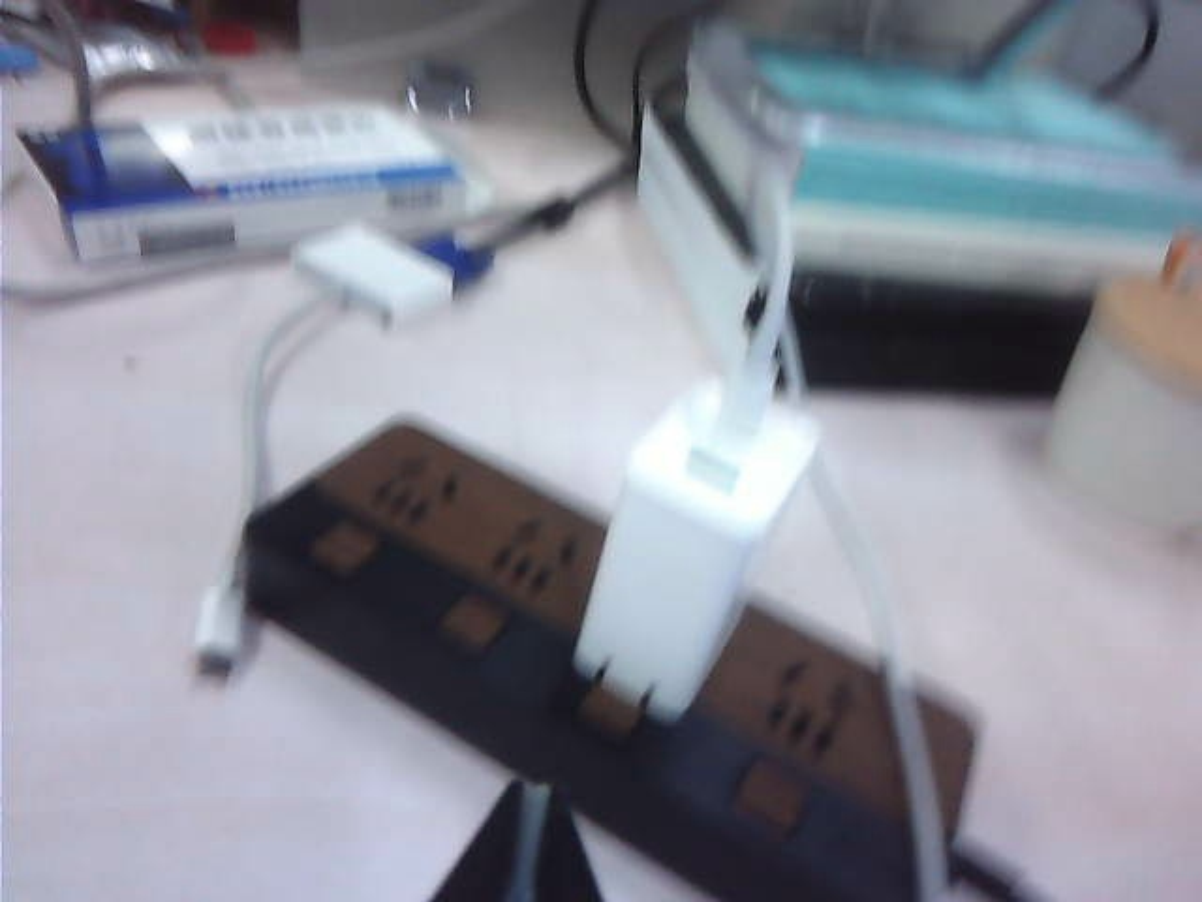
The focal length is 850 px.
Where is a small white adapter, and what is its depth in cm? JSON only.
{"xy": [686, 530], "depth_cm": 17.8}
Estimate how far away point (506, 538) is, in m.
0.247
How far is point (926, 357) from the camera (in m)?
0.401
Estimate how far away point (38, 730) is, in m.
0.210
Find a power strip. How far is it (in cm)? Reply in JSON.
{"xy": [436, 572], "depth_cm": 23.2}
